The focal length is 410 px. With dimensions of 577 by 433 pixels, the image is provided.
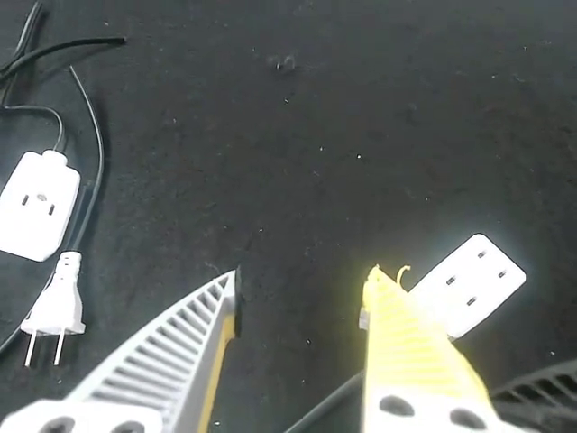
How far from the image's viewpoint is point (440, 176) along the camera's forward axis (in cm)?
24.2

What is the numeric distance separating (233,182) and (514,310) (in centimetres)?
15.9

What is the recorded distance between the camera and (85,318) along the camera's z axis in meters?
0.195

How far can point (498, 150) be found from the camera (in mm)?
252

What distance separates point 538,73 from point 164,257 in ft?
0.912

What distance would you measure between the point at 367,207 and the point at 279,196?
5.0 centimetres

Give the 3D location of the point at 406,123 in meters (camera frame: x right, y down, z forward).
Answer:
(0.082, -0.056, 0.263)

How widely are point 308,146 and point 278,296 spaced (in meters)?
0.097

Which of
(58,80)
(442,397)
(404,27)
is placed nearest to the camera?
(442,397)

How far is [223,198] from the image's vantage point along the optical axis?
23.1cm

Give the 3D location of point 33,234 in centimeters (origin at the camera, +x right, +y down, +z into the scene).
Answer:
(-11.5, 1.1, 19.4)

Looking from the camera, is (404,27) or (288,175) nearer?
(288,175)

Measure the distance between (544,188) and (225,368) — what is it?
0.667 feet

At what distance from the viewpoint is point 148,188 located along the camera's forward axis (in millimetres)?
234

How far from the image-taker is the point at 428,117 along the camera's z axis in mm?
265

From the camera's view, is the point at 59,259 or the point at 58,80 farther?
the point at 58,80

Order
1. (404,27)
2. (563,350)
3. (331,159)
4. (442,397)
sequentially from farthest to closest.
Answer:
(404,27)
(331,159)
(563,350)
(442,397)

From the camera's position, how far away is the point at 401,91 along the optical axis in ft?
0.910

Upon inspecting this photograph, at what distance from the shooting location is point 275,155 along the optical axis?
0.248 meters

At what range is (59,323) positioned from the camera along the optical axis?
0.593 ft

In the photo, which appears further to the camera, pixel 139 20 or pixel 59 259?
pixel 139 20

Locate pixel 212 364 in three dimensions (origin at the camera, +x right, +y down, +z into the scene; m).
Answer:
(-0.015, 0.036, 0.095)

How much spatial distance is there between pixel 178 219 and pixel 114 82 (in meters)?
0.120
